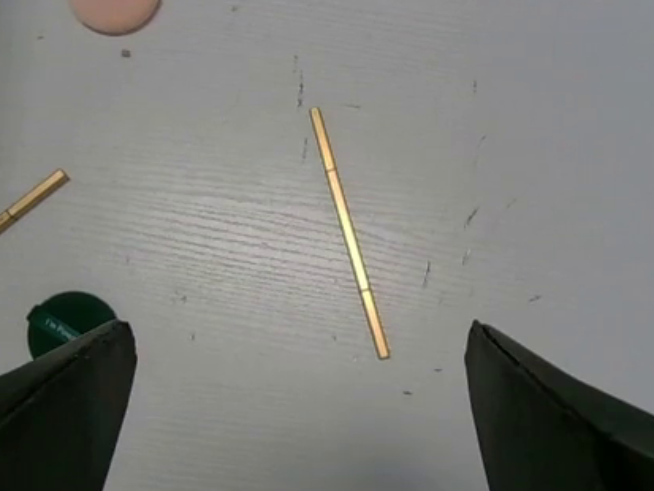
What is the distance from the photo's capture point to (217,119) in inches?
14.97

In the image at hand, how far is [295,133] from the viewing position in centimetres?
37.8

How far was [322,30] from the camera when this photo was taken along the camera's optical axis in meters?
0.39

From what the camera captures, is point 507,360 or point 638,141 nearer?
point 507,360

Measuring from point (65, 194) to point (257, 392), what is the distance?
0.17m

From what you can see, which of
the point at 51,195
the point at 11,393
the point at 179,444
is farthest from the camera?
the point at 51,195

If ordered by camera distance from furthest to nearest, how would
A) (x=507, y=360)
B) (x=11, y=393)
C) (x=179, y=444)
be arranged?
(x=179, y=444)
(x=507, y=360)
(x=11, y=393)

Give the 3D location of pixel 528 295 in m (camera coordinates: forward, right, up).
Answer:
(0.361, 0.117, -0.029)

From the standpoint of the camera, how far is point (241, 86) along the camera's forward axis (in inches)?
15.10

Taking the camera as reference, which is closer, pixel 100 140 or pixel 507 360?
pixel 507 360

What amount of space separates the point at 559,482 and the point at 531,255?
0.939ft

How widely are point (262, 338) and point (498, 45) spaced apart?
0.752 feet

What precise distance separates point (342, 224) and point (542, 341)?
13.4cm

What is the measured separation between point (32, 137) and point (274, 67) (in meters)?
0.15

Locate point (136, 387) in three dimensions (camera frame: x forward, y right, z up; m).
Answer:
(0.355, -0.110, -0.082)

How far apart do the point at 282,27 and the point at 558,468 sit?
0.35m

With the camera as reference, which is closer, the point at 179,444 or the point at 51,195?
the point at 179,444

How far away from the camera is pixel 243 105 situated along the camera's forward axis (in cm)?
38.2

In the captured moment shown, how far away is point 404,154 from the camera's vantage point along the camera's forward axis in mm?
375

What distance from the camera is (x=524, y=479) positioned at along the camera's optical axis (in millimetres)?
108

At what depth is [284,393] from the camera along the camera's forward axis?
353 millimetres

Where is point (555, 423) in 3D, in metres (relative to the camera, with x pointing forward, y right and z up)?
(0.094, 0.035, -0.027)

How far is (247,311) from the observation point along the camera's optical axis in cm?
36.1
